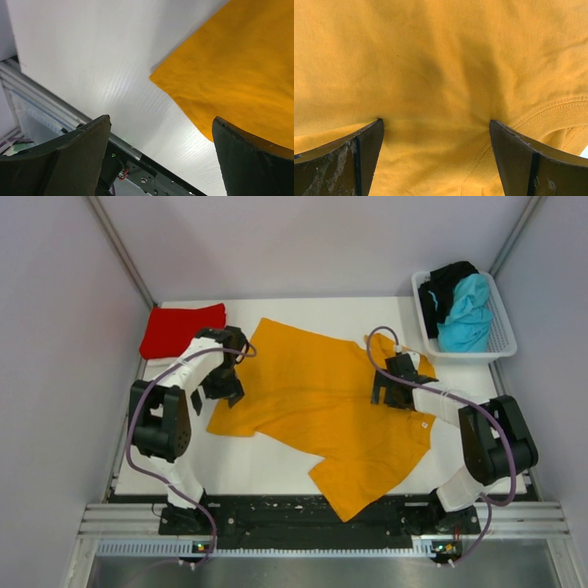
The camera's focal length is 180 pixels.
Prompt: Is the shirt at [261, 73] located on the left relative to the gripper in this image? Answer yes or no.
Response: No

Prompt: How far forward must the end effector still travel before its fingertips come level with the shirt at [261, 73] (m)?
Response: Estimated 0.045 m.

